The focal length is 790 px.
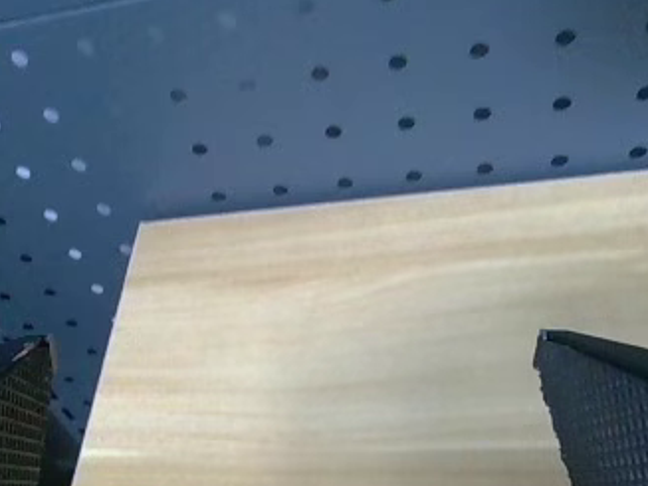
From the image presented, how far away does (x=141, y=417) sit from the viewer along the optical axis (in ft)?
0.825

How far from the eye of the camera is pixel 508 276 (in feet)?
0.842

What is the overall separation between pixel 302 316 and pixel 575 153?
11.5 cm

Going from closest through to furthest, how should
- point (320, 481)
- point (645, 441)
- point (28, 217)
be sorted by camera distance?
1. point (645, 441)
2. point (320, 481)
3. point (28, 217)

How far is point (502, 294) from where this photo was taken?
0.252 metres

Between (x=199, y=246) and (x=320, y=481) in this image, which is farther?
(x=199, y=246)

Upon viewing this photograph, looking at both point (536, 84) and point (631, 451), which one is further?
point (536, 84)

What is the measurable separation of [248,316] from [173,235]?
5.1 cm

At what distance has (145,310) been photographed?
279mm

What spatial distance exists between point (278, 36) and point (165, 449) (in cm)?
13.7

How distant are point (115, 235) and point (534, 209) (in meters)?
0.176

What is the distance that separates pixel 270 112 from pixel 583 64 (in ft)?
0.342

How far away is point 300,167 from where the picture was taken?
11.90 inches

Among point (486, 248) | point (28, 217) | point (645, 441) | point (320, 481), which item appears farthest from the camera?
point (28, 217)

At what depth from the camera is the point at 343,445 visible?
22.8 centimetres

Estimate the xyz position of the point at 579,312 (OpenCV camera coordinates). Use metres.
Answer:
(0.078, 0.022, 0.248)

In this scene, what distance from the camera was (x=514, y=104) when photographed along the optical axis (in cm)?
27.5

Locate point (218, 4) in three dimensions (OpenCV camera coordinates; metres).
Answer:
(-0.033, -0.075, 0.246)

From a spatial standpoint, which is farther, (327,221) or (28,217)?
(28,217)

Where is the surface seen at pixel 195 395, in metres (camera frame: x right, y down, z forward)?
(-0.042, 0.050, 0.251)

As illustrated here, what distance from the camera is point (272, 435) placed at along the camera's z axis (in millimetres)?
235

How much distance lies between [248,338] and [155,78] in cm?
9.6

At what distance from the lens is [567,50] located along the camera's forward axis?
0.845ft
